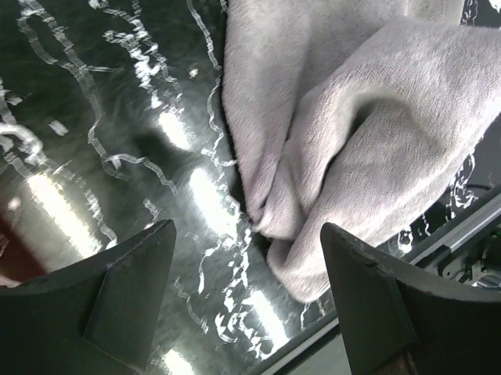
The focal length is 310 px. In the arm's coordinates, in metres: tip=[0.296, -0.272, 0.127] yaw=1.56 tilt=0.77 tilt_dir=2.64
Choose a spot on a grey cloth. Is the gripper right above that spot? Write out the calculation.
Grey cloth: pixel (314, 66)
Going straight down, the gripper lands at: (191, 187)
Offset right in the picture ≈ 0.111 m
Offset up in the picture ≈ 0.103 m
Picture right, in the arm's axes = (cos(yaw), sin(yaw)) = (cos(1.56), sin(1.56)) = (0.011, 1.000)
Picture up, in the arm's axes = (-sin(yaw), cos(yaw)) = (-1.000, 0.011)
Move = offset right × picture right + offset up × picture up = 0.111 × (0.011, 1.000) + 0.103 × (-1.000, 0.011) = (-0.102, 0.112) m
New position = tip + move = (0.296, -0.272) + (-0.102, 0.112) = (0.194, -0.160) m
Length of the move = √((-0.102)² + 0.112²) = 0.151 m
Lined up (within 0.02 m)? 0.151 ≥ 0.02, so no
